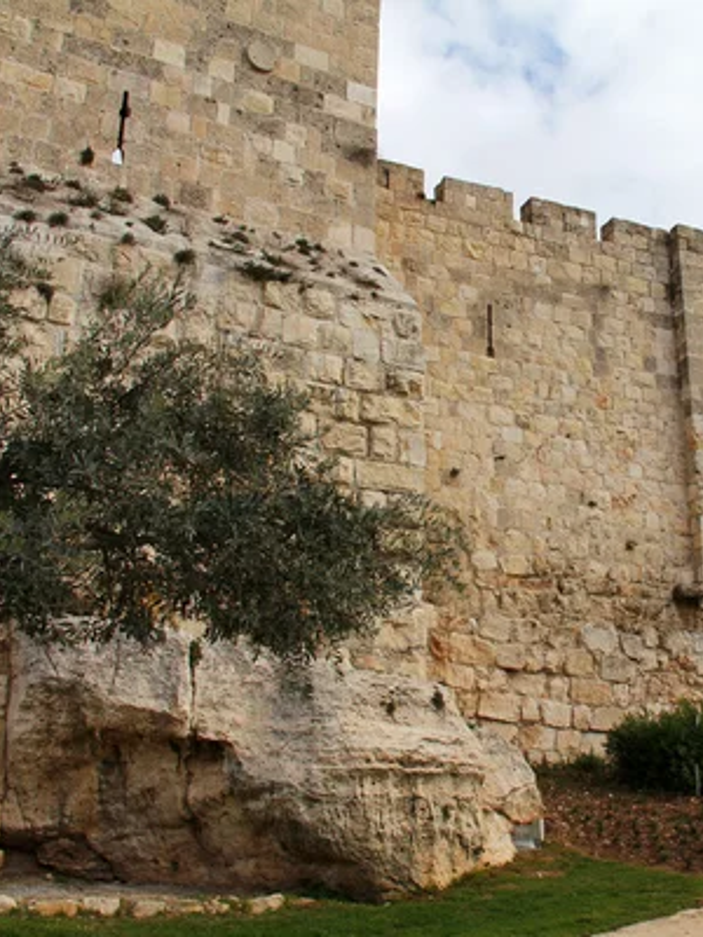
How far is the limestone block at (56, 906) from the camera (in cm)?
764.8
